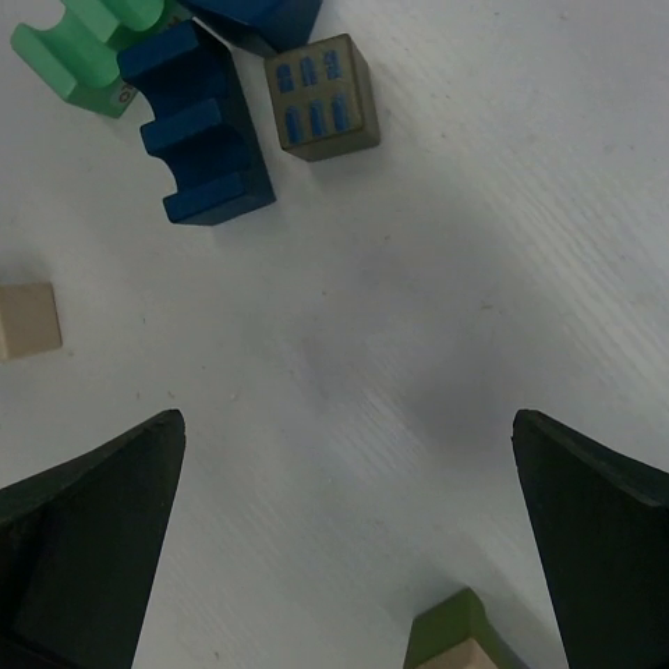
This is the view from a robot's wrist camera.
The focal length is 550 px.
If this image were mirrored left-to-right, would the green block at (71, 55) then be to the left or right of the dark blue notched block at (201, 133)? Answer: right
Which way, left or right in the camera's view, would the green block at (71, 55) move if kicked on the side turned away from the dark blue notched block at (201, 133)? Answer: right
